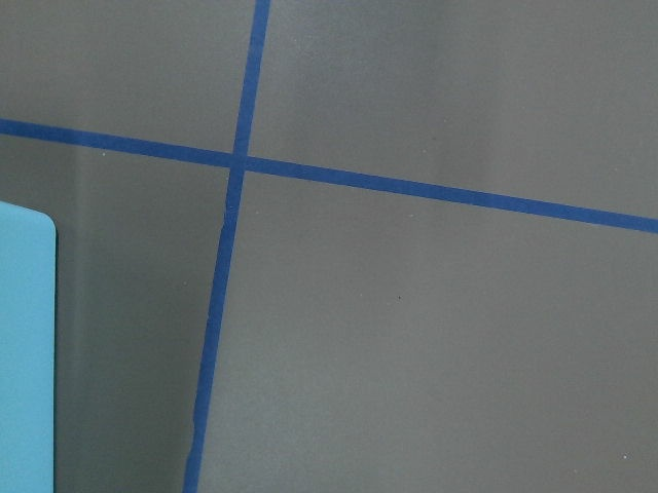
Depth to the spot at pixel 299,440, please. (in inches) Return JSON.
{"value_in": 13.2}
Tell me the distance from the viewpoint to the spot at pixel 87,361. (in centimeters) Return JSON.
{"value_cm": 32.4}
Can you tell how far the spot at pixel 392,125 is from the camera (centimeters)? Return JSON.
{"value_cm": 33.4}
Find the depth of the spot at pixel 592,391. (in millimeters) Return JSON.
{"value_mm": 347}
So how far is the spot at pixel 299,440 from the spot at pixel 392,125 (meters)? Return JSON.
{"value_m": 0.231}
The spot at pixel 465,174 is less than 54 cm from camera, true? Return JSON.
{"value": true}
